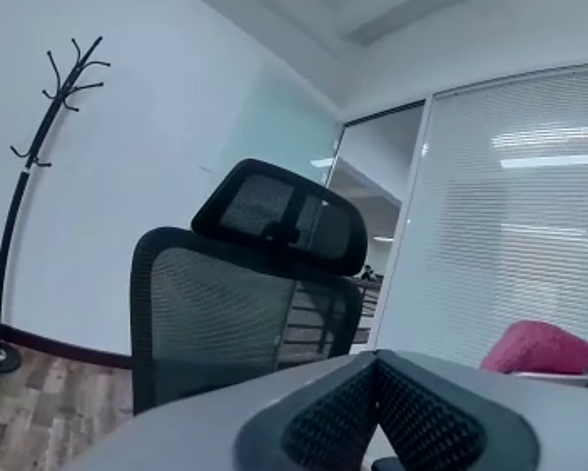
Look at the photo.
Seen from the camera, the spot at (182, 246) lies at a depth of 51.3 cm.
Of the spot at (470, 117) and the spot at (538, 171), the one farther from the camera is the spot at (470, 117).
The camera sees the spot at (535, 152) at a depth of 80.9 cm.
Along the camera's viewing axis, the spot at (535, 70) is 80.1 cm out.
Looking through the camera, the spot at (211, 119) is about 167.7 cm away.
